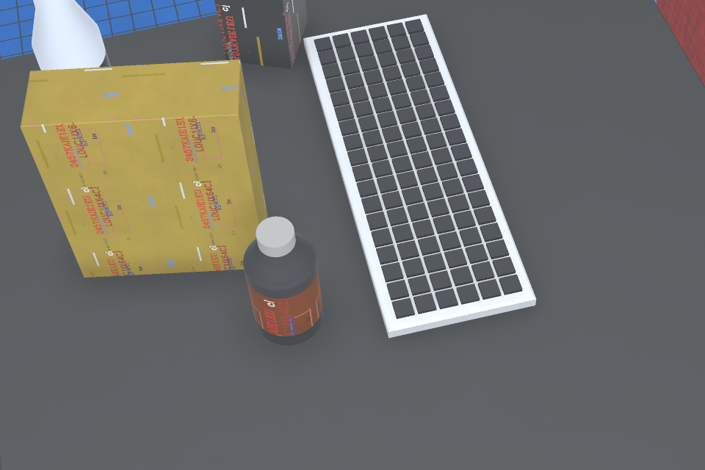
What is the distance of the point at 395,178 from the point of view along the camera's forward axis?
106.6cm

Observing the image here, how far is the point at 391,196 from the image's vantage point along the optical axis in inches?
41.35

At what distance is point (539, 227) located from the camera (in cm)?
104.4

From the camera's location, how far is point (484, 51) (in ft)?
3.851

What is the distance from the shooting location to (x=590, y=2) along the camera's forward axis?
120.7 centimetres

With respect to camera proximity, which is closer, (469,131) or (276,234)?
(276,234)

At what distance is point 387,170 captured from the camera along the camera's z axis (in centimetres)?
106.8

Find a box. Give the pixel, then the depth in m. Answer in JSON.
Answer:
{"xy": [148, 164], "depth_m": 0.907}

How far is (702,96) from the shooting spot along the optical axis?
1126 mm

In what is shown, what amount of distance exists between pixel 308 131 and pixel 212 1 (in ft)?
3.582

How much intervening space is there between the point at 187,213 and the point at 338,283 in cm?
15.1

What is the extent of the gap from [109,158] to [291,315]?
0.193m

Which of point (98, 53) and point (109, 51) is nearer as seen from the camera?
point (98, 53)

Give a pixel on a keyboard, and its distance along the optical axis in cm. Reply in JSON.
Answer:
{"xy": [415, 178], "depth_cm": 106.1}

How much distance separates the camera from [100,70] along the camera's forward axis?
89.5 centimetres

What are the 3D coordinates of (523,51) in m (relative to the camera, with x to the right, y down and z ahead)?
(0.173, -0.186, 1.171)

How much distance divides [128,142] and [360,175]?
255mm

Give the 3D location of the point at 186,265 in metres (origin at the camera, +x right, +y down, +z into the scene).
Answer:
(-0.146, 0.027, 1.023)

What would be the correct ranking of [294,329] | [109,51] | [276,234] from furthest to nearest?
[109,51]
[294,329]
[276,234]
